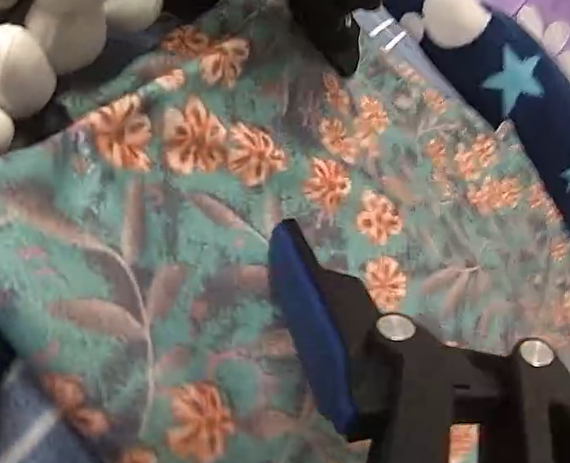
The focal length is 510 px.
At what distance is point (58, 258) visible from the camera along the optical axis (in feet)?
0.304

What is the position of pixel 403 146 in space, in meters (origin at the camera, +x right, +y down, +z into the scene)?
(0.054, -0.035, 0.222)

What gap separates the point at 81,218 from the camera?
0.326 feet

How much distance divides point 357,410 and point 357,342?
0.052 ft

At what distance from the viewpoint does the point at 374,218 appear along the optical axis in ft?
0.581

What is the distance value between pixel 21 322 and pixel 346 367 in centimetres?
5.8

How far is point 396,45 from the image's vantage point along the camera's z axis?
1.047 ft

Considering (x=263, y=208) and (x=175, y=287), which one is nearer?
(x=175, y=287)

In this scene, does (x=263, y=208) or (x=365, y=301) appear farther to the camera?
(x=263, y=208)

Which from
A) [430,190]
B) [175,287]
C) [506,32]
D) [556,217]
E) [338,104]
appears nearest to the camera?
[175,287]

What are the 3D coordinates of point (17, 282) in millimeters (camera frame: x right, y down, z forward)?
(-48, 12, 85)

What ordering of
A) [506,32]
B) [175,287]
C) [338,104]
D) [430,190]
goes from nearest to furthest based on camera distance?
[175,287] → [338,104] → [430,190] → [506,32]

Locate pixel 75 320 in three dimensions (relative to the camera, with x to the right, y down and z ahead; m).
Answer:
(-0.039, 0.019, 0.091)

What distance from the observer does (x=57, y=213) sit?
95mm

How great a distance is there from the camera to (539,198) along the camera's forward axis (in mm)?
309

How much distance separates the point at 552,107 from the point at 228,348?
359 mm

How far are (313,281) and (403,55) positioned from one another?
259mm

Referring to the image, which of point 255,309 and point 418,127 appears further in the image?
point 418,127

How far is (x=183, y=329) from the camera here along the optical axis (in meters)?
0.109

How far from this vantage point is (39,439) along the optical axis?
0.085m

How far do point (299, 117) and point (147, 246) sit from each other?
78 mm

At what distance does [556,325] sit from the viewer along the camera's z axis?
0.897 ft
